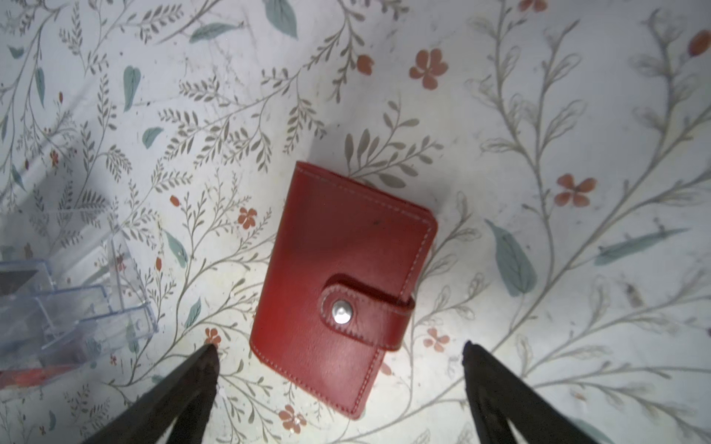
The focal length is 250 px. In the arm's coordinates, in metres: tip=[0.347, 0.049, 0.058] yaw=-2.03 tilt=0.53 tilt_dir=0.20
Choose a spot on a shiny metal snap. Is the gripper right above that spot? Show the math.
Shiny metal snap: at (341, 312)
Where the gripper would land: (354, 333)
Error right in the image ≈ -0.005 m
Error up in the image ≈ 0.009 m
Image right, in the arm's axes = (cos(yaw), sin(yaw)) = (cos(-2.03), sin(-2.03)) = (-0.443, -0.896)
Image up, in the arm's axes = (-sin(yaw), cos(yaw)) = (0.896, -0.443)
Move = error right × image right + error up × image up = -0.005 × (-0.443, -0.896) + 0.009 × (0.896, -0.443) = (0.010, 0.000) m
New position = tip + move = (0.347, 0.049) + (0.010, 0.000) = (0.357, 0.049) m
Distance to move = √(0.010² + 0.000²) = 0.010 m
Lined up (within 0.02 m)? 0.010 < 0.02, so yes
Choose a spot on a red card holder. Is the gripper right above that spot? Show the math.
Red card holder: at (354, 236)
Where the gripper would land: (354, 333)
Error right in the image ≈ -0.001 m
Error up in the image ≈ 0.041 m
Image right, in the arm's axes = (cos(yaw), sin(yaw)) = (cos(-2.03), sin(-2.03)) = (-0.443, -0.896)
Image up, in the arm's axes = (-sin(yaw), cos(yaw)) = (0.896, -0.443)
Move = error right × image right + error up × image up = -0.001 × (-0.443, -0.896) + 0.041 × (0.896, -0.443) = (0.037, -0.017) m
New position = tip + move = (0.347, 0.049) + (0.037, -0.017) = (0.384, 0.032) m
Distance to move = √(0.037² + (-0.017)²) = 0.041 m
Lined up (within 0.02 m)? 0.041 ≥ 0.02, so no
